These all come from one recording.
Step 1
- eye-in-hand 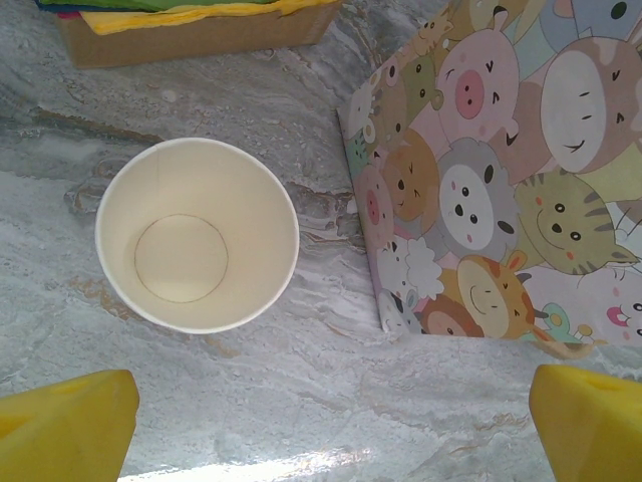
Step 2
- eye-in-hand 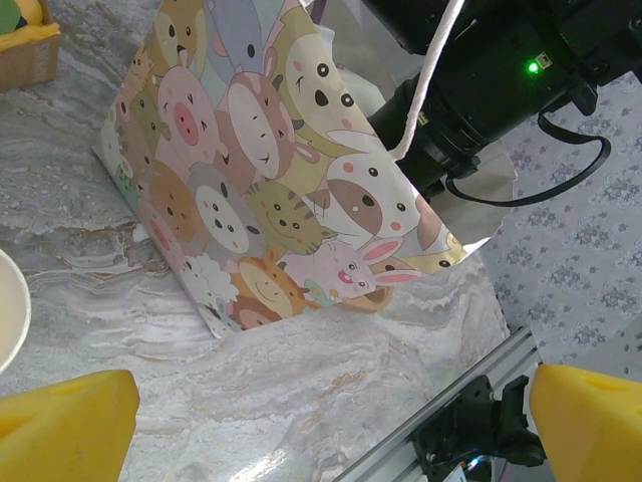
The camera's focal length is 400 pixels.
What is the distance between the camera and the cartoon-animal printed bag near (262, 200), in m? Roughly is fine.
0.22 metres.
